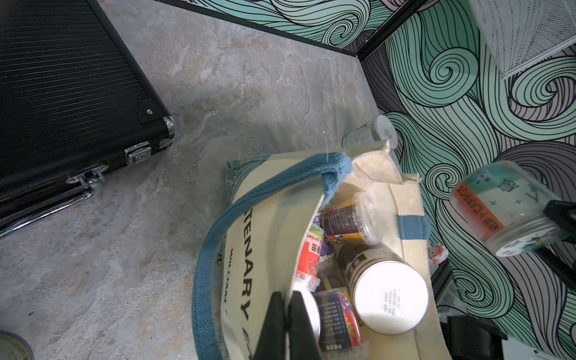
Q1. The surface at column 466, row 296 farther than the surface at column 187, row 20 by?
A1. 29.7cm

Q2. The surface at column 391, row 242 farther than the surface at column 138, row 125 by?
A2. 5.4cm

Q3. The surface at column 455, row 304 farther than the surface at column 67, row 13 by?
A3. 42.0cm

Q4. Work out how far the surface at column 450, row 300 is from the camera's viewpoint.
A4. 62.9cm

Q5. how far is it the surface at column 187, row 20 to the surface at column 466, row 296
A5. 106.8cm

